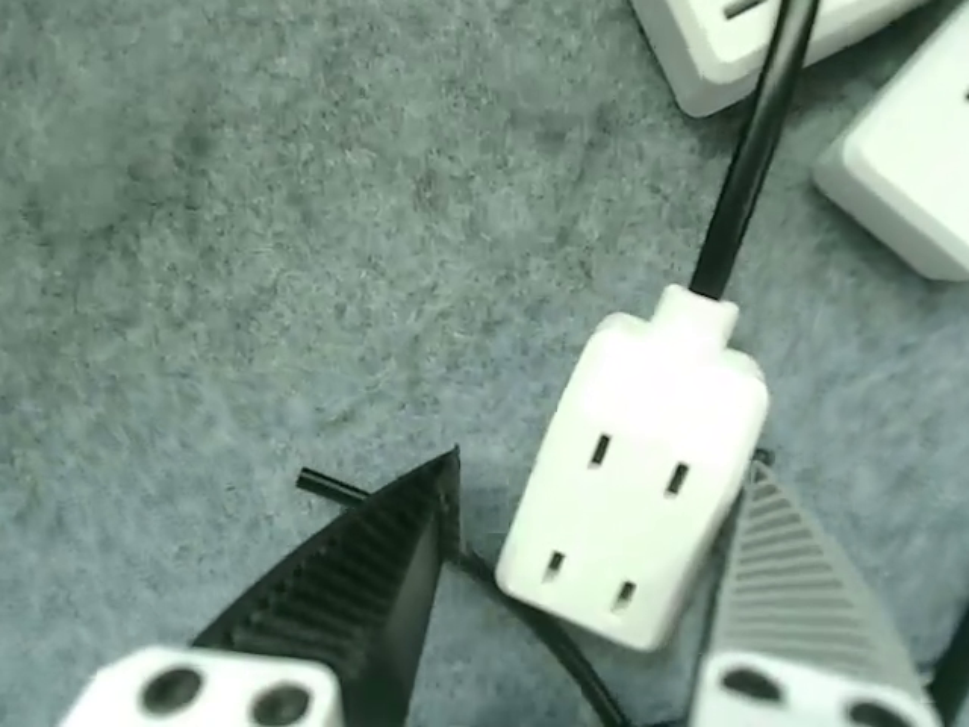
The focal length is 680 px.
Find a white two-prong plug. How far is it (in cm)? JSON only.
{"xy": [654, 430], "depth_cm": 10.3}
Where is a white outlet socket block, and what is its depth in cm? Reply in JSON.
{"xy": [707, 44], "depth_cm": 9.6}
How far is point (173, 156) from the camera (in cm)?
13.7
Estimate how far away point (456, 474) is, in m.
0.126
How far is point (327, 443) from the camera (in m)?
0.136
